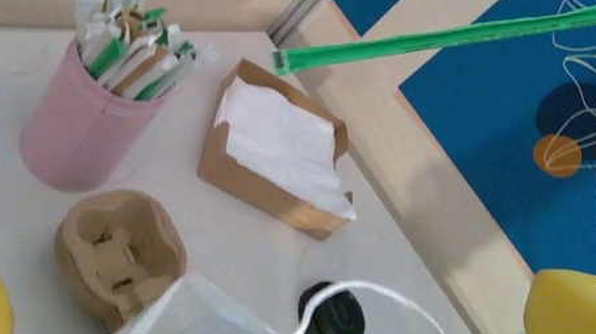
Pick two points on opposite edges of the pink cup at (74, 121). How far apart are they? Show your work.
Actual size: about 9.4 cm
Opposite edges: (41, 102), (126, 152)
Size in the image = sqrt((126 - 41)^2 + (152 - 102)^2) = 99 px
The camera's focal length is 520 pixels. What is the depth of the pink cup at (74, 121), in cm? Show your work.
Depth = focal length * actual size / size in the image = 520 * 9.4 / 99 = 49.4 cm
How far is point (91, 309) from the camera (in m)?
0.430
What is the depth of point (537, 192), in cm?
75.0
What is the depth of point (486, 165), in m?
0.794
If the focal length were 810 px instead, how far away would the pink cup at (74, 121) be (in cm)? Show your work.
Depth = focal length * actual size / size in the image = 810 * 9.4 / 99 = 76.9 cm
